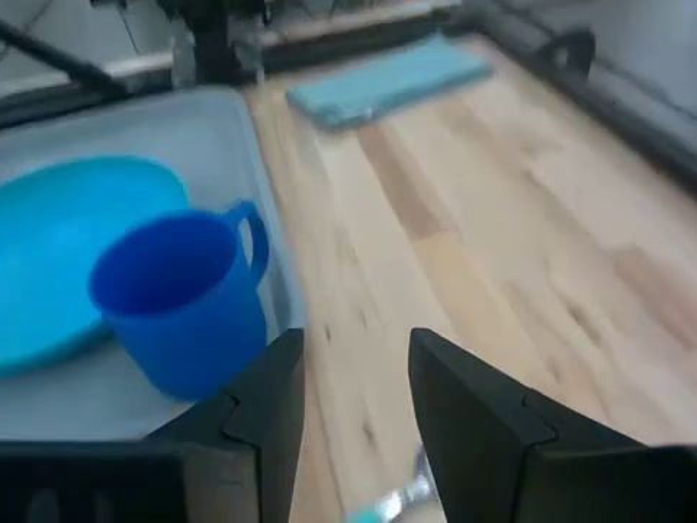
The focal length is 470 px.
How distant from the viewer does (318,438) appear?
274 mm

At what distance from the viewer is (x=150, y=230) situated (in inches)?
10.86

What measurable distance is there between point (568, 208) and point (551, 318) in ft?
0.396

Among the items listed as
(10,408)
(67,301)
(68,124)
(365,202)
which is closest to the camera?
(10,408)

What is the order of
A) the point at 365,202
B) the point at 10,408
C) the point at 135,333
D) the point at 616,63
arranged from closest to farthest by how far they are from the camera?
the point at 135,333
the point at 10,408
the point at 365,202
the point at 616,63

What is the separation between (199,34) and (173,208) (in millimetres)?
308

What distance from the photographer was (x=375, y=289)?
35.2 cm

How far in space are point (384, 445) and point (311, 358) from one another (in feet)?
0.244

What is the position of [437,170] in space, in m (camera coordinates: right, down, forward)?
(0.083, -0.085, 0.452)

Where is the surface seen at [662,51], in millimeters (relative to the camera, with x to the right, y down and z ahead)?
(1596, -1069, 2538)

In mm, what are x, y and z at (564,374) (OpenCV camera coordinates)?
(129, 68, 294)

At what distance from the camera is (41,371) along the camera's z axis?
317 millimetres

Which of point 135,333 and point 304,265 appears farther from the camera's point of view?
point 304,265

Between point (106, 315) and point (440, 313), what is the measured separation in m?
0.213

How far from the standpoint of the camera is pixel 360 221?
40.9cm

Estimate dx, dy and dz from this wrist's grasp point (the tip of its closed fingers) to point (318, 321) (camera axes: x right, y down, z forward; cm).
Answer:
(-2.3, 2.3, 22.6)

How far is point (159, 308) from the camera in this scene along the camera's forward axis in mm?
300

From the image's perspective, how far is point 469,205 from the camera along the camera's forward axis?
16.23 inches

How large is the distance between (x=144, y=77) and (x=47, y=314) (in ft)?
1.383

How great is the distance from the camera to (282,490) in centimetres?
7.5

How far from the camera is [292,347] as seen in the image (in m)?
0.092

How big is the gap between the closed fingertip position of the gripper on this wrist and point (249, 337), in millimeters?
175

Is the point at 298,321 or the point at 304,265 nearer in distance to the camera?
the point at 298,321

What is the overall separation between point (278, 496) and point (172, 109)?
0.585 metres

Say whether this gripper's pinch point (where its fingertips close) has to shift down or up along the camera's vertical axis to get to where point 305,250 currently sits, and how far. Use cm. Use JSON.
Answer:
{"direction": "up", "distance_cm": 2.8}

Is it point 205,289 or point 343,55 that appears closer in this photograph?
point 205,289

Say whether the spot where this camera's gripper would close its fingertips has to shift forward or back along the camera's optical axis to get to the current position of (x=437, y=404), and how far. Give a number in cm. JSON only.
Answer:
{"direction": "back", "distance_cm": 2.1}
